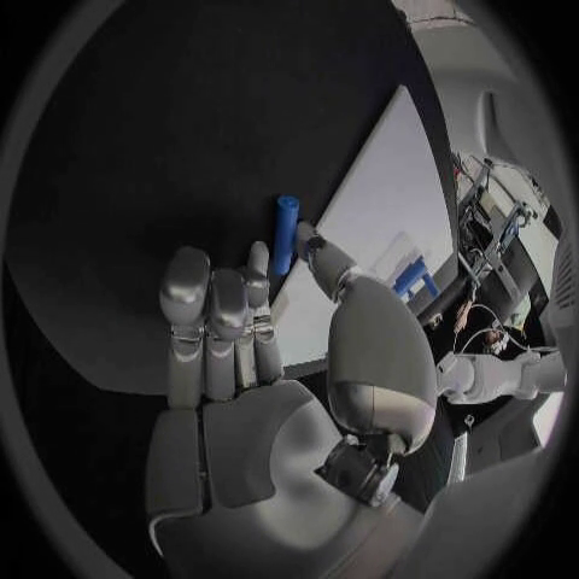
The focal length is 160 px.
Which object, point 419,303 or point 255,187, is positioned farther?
point 419,303

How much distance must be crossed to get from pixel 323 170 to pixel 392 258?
0.463 ft

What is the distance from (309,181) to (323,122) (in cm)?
3.4

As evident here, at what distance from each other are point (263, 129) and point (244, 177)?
0.026 m

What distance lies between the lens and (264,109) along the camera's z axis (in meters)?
0.066

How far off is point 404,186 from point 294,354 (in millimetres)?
291

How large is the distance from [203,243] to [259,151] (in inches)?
2.58

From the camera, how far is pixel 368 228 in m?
0.140

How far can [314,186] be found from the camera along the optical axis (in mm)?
105

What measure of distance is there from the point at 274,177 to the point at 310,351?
0.999 feet

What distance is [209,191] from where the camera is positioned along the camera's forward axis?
0.087 m

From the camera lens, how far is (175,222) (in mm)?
91

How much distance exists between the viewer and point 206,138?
0.067 m

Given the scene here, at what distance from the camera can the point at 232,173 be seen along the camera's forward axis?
85 millimetres

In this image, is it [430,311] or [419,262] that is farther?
[430,311]

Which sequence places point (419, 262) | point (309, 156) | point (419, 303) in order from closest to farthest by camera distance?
point (309, 156) < point (419, 262) < point (419, 303)

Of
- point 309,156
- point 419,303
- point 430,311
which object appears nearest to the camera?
point 309,156

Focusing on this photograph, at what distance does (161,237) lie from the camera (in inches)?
3.67

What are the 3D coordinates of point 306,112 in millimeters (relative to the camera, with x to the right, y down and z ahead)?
(12, -81, 71)

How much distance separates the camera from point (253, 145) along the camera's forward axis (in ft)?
0.255

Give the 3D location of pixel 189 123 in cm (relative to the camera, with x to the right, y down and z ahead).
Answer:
(-5.0, -6.9, 5.8)

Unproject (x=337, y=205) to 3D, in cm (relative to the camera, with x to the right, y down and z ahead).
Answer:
(4.0, -5.1, 11.4)

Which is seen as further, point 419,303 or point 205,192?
point 419,303
